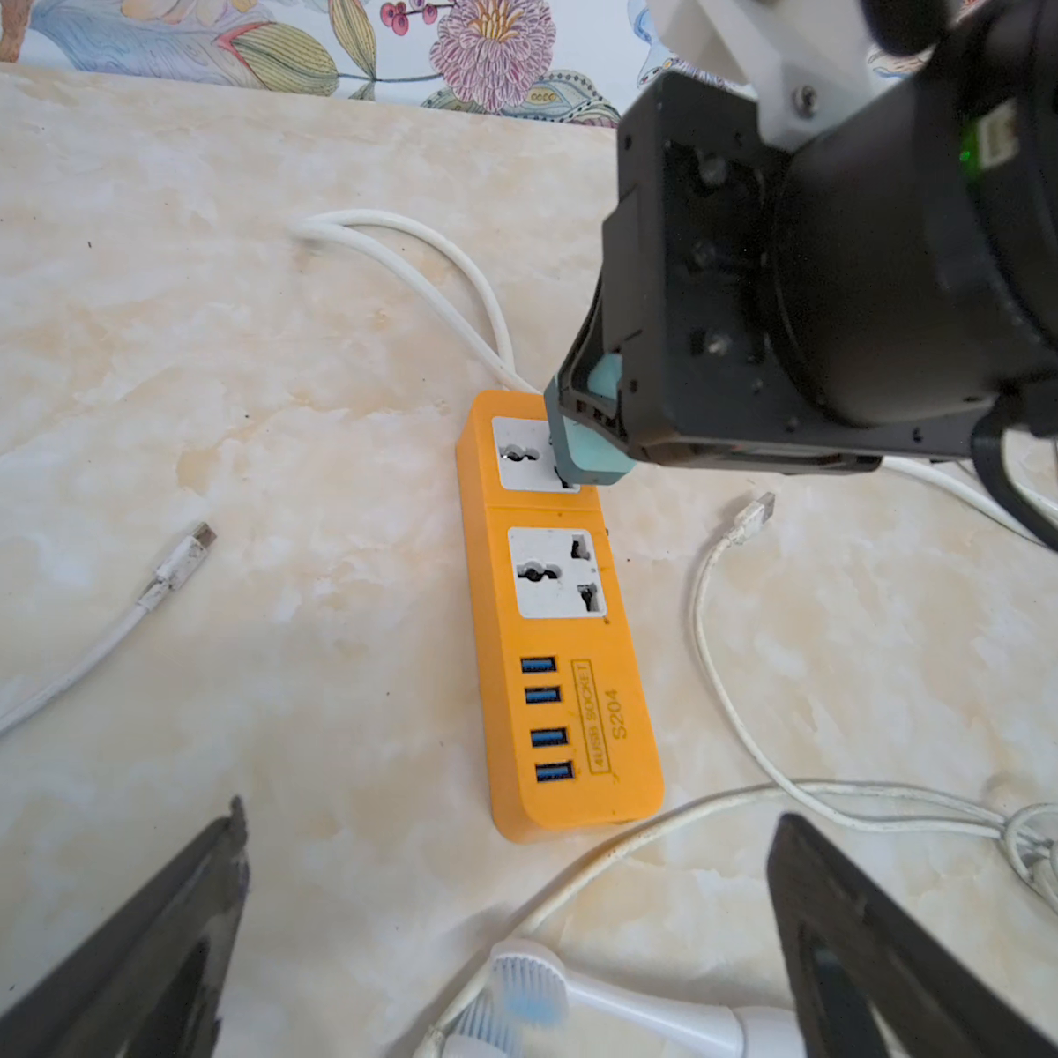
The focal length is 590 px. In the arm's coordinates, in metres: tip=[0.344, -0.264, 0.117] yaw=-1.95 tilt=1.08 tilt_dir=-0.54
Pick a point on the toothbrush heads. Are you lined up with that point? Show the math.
Toothbrush heads: at (526, 994)
Spot straight below the gripper: (414, 892)
Offset right in the image: about 0.034 m
Offset up in the image: about -0.024 m
Image right, in the arm's axes = (cos(yaw), sin(yaw)) = (cos(-1.95), sin(-1.95)) = (-0.370, -0.929)
Image up, in the arm's axes = (-sin(yaw), cos(yaw)) = (0.929, -0.370)
Move = offset right * image right + offset up * image up = 0.034 * (-0.370, -0.929) + (-0.024) * (0.929, -0.370) = (-0.035, -0.023) m
Target = tip + move = (0.344, -0.264) + (-0.035, -0.023) = (0.309, -0.287) m
Length of the move = sqrt((-0.035)^2 + (-0.023)^2) = 0.042 m
Lined up (within 0.02 m)? 0.042 >= 0.02, so no
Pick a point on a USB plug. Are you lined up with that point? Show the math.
USB plug: at (749, 515)
Spot straight below the gripper: (414, 892)
Offset right in the image: about 0.150 m
Offset up in the image: about 0.150 m
Image right, in the arm's axes = (cos(yaw), sin(yaw)) = (cos(-1.95), sin(-1.95)) = (-0.370, -0.929)
Image up, in the arm's axes = (-sin(yaw), cos(yaw)) = (0.929, -0.370)
Move = offset right * image right + offset up * image up = 0.150 * (-0.370, -0.929) + 0.150 * (0.929, -0.370) = (0.084, -0.195) m
Target = tip + move = (0.344, -0.264) + (0.084, -0.195) = (0.428, -0.459) m
Length of the move = sqrt(0.084^2 + (-0.195)^2) = 0.212 m
Lined up (within 0.02 m)? 0.212 >= 0.02, so no
